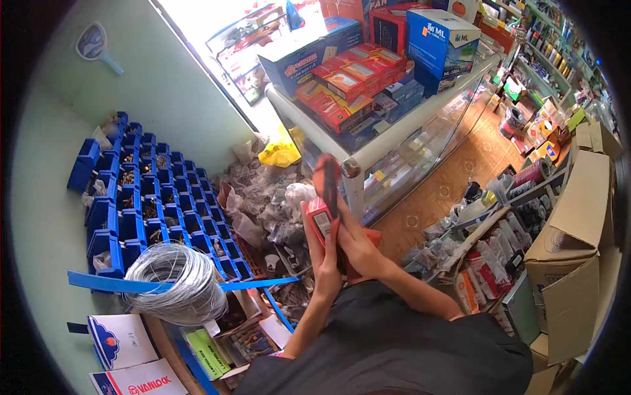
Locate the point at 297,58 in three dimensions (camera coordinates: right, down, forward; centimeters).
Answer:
(-4.9, -31.4, 36.1)

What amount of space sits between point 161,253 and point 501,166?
2239 mm

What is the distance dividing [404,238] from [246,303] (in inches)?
46.62

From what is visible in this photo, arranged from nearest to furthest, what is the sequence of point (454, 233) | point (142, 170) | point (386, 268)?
1. point (386, 268)
2. point (142, 170)
3. point (454, 233)

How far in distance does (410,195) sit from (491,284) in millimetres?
1065

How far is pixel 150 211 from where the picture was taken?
730 millimetres

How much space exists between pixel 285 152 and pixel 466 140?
162.0 centimetres

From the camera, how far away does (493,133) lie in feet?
4.39

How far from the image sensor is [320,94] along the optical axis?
41.9 centimetres

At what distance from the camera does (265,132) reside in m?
1.76

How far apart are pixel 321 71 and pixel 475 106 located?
6.543 feet

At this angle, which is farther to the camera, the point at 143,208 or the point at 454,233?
the point at 454,233

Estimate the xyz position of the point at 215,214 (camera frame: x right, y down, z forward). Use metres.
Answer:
(-0.732, 0.090, 1.288)

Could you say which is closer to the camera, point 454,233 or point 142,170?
point 142,170

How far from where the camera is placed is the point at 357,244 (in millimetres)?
295

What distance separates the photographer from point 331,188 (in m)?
0.29

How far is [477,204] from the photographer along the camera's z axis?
3.355ft

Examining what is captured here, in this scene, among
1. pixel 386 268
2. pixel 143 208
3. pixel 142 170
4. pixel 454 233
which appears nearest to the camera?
pixel 386 268

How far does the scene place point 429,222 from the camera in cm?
135.4

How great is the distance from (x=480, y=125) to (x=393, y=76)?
1814 millimetres

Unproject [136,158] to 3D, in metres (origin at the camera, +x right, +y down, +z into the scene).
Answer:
(-0.960, -0.227, 0.706)

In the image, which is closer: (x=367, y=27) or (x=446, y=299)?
(x=446, y=299)

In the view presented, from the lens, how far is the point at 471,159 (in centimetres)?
138.0
